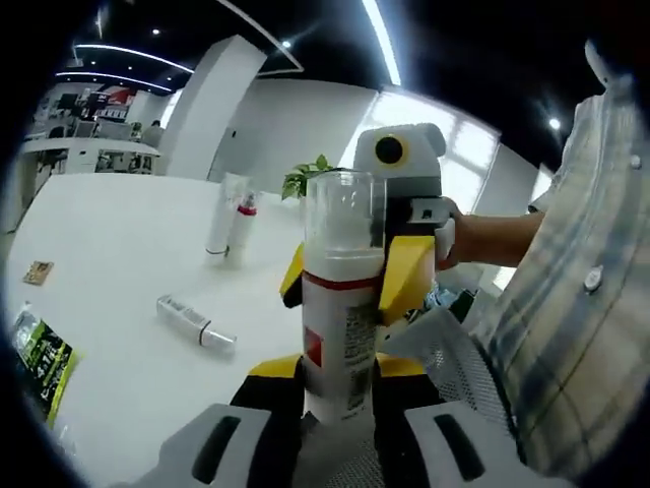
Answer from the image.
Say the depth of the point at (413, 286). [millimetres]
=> 78 millimetres
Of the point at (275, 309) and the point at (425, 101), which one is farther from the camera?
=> the point at (425, 101)
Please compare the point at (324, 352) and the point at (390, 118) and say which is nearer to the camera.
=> the point at (324, 352)
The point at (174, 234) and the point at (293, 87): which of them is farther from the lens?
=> the point at (293, 87)
